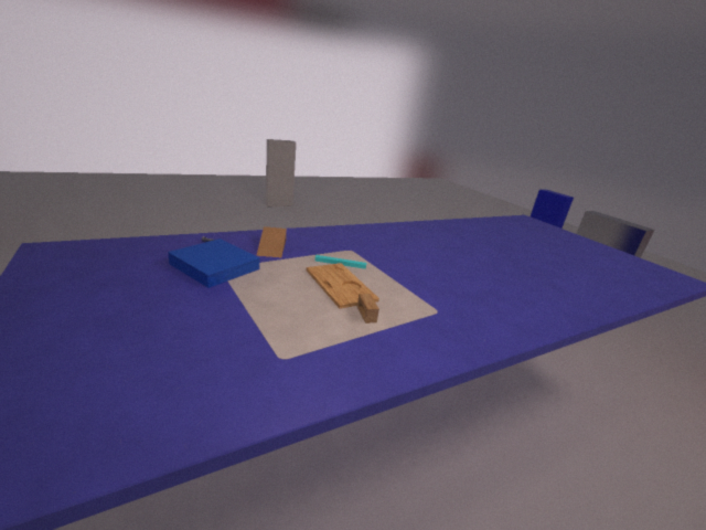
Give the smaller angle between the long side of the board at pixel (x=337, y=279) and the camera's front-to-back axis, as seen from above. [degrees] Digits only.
32

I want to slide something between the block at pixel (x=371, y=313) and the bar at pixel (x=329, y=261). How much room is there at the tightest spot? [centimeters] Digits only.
19.5

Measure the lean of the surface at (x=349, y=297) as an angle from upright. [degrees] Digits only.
89

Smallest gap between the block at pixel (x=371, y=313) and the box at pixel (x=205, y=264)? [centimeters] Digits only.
27.7

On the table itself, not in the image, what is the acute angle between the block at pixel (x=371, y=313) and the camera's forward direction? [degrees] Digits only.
19

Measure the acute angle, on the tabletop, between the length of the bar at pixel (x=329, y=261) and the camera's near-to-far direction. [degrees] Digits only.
87

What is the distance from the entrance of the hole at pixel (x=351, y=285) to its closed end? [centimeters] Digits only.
0.7

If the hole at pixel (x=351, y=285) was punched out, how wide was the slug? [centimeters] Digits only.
4.7

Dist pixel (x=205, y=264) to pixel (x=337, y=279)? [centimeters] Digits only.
30.5

